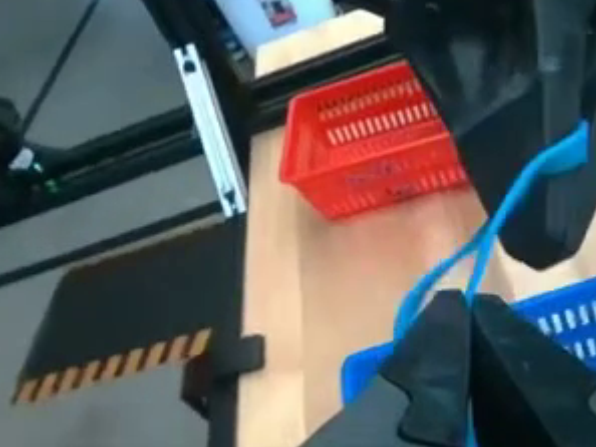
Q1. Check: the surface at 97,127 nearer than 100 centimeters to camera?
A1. No

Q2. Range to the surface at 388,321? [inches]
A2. 16.3 inches

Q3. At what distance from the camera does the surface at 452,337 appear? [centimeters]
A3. 8.3 centimeters

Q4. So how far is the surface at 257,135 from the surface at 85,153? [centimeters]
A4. 18.7 centimeters

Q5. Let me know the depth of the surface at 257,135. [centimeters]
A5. 64.3 centimeters

